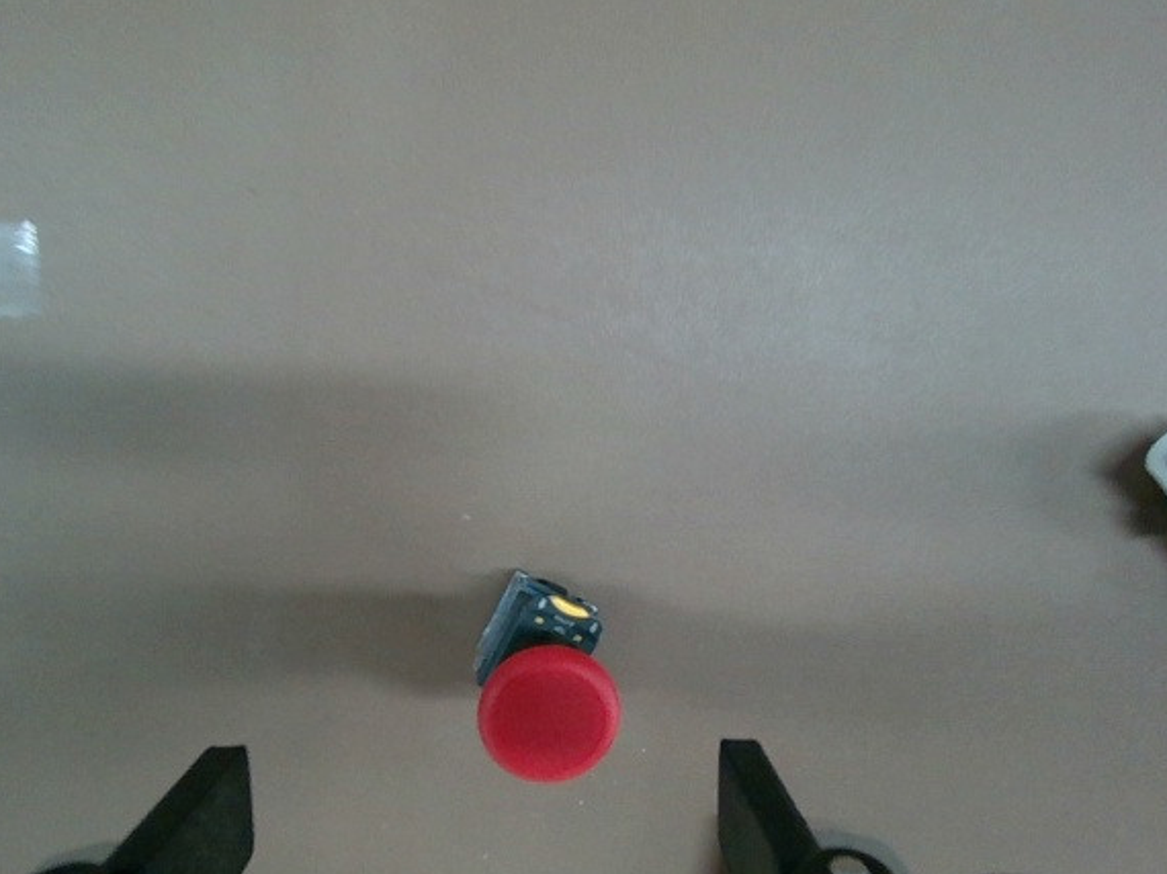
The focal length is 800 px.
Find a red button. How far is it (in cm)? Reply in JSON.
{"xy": [547, 709], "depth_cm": 21.4}
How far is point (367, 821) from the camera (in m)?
0.295
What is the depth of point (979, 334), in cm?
28.5
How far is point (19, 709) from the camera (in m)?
0.279
